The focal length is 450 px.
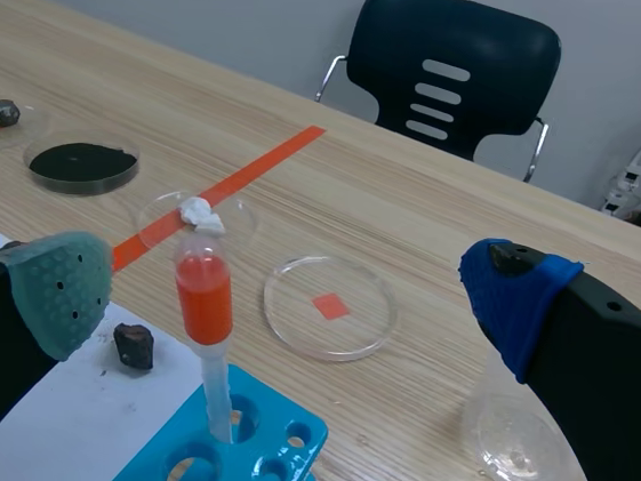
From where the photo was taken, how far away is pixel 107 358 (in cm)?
24.9

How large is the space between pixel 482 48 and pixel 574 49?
0.509m

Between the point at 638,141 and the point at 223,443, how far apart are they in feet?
5.632

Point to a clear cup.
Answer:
(511,451)

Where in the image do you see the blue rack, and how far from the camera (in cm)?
[287,439], 15.8 cm

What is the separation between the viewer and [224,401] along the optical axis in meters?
0.139

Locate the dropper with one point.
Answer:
(202, 302)

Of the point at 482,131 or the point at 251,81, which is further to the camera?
the point at 482,131

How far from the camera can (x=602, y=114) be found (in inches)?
53.94

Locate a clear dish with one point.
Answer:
(357,328)

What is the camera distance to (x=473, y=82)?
38.05 inches

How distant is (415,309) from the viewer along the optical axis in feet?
1.045

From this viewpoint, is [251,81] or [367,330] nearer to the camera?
[367,330]

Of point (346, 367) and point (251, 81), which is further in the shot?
point (251, 81)

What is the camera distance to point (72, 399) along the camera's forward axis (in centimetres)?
22.8

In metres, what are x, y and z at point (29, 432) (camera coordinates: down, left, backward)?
(0.092, 0.139, -0.213)

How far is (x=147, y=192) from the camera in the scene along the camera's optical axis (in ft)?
1.223

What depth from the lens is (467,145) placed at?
1077 mm

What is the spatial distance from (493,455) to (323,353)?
109mm

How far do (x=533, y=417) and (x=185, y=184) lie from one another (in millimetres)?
313

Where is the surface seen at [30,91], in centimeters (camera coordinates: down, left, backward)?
(-15.7, 30.6, -47.3)
